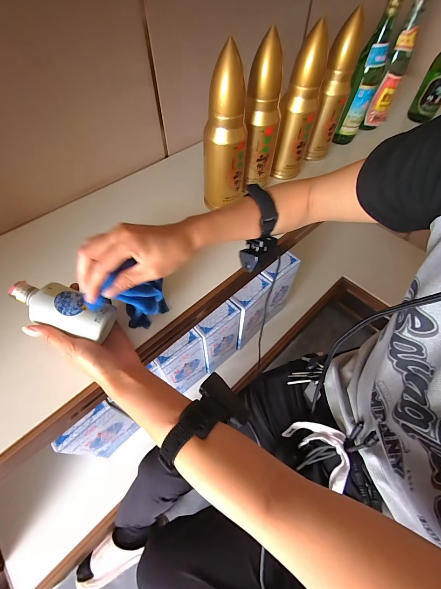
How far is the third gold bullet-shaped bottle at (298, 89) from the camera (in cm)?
50.9
